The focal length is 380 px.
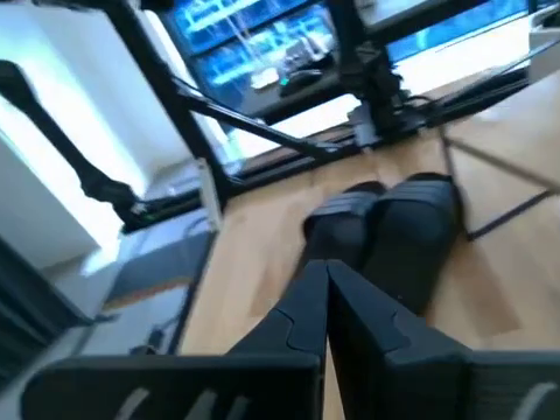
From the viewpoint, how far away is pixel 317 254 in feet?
1.62

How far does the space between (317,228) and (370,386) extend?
453 mm

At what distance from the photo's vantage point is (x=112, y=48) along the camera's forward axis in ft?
9.62

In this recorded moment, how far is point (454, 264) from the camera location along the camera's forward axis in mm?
418

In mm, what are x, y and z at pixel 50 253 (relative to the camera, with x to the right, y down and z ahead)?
(-1610, 308, 2712)

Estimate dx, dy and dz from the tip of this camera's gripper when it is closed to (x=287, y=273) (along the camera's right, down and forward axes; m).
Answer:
(-0.003, 0.070, 0.425)

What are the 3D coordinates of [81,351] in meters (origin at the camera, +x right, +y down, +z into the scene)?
(-1.002, 0.715, 1.935)

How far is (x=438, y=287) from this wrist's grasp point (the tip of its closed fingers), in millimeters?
340

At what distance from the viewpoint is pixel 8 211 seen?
2529 millimetres

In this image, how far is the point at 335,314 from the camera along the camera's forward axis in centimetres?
8.7

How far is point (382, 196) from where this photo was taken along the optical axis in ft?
1.61

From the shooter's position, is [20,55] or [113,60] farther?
[113,60]

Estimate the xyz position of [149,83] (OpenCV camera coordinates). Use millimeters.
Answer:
(-231, -226, 684)

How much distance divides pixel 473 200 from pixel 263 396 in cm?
52.0

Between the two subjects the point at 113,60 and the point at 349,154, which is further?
the point at 113,60

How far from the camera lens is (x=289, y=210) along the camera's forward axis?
2.197ft

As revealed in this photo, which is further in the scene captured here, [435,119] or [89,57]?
[89,57]

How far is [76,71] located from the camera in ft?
9.77

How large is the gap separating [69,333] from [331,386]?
2.18m

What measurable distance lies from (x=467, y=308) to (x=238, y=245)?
1.250ft

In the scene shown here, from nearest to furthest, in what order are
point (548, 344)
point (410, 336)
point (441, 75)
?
point (410, 336) < point (548, 344) < point (441, 75)

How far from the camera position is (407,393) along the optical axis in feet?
0.16

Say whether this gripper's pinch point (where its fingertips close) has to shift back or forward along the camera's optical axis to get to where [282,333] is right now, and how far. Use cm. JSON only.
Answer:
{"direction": "back", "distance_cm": 4.4}

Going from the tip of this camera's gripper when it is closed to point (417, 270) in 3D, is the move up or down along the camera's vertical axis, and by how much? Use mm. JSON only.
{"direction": "down", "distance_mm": 45}

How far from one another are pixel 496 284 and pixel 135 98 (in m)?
3.25

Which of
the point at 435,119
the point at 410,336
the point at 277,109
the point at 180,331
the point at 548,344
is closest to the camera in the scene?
the point at 410,336

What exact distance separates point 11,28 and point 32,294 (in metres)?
1.80
